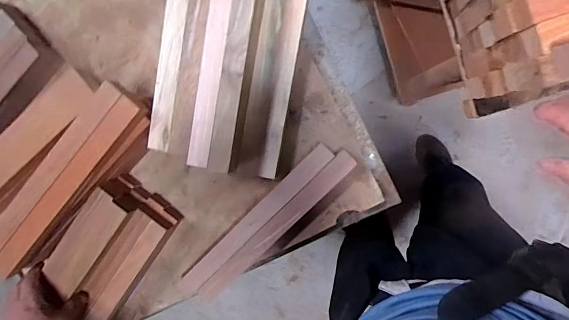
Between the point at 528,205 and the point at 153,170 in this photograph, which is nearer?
the point at 153,170

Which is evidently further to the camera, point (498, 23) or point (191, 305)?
point (191, 305)

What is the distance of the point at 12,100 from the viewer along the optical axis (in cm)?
57.2

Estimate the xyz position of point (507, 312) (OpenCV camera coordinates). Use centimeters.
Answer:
(21.6, 14.7, 36.1)

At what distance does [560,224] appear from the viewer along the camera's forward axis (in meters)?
1.218

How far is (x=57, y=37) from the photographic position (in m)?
0.597

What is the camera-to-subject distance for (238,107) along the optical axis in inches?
20.05

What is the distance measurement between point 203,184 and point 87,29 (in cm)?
31.2

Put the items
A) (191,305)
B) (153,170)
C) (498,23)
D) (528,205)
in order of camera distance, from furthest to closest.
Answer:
(191,305)
(528,205)
(153,170)
(498,23)

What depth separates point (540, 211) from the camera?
122.8cm

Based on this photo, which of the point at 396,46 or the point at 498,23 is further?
the point at 396,46

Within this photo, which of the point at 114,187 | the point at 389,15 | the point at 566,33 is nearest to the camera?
the point at 566,33

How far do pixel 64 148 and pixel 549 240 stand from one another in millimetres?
1387

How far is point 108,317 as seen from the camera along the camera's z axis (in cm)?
59.4

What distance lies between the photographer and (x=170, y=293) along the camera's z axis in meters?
0.634

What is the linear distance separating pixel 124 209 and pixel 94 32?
0.293 metres

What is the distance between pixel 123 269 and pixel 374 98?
3.131 ft

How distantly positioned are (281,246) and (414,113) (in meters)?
0.852

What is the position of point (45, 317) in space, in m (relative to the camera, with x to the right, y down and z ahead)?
(-0.336, 0.221, 0.527)

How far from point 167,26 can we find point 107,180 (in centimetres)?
23.9

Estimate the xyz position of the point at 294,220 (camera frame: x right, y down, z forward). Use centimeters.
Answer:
(1.5, 9.2, 57.3)

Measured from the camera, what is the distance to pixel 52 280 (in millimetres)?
549

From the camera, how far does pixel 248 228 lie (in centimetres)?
57.7
